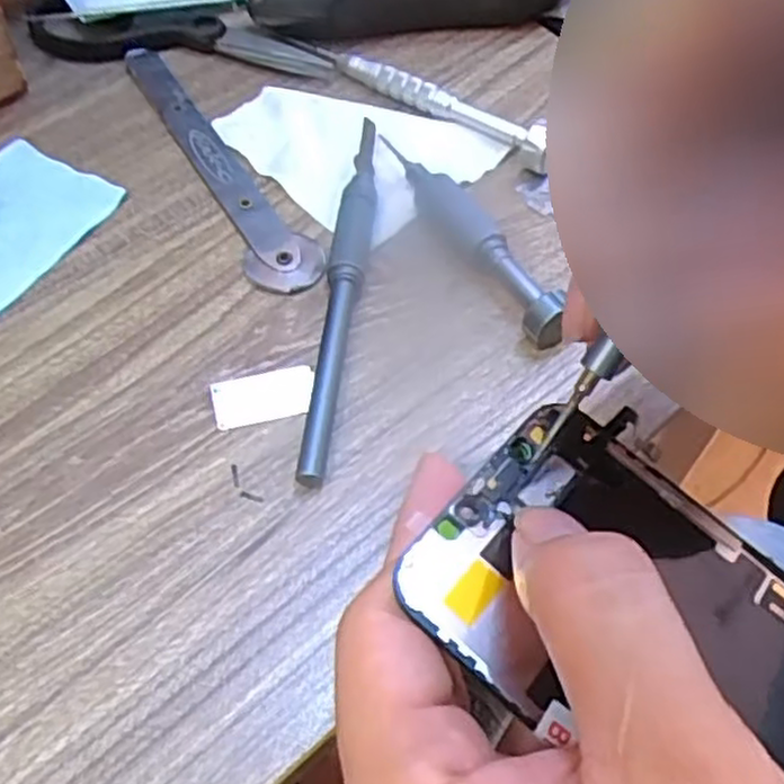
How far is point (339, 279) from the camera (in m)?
0.268
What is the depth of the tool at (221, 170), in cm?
31.0
